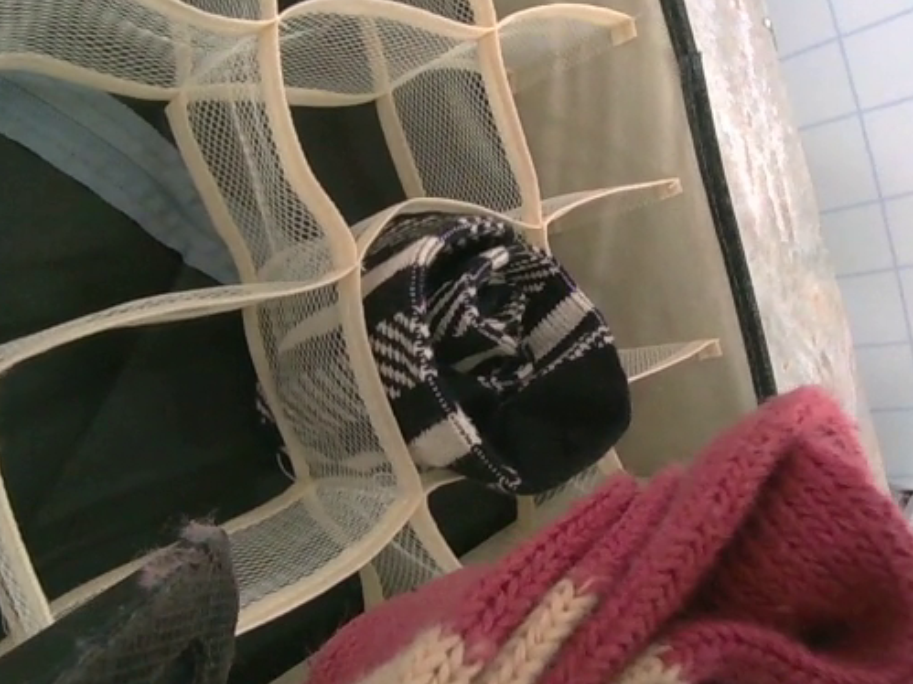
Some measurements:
the organizer located at (655,150) horizontal offset from tool tip: 0.053 meters to the right
the organizer located at (655,150) forward offset from fingertips along the gripper's pointing direction: 0.211 meters
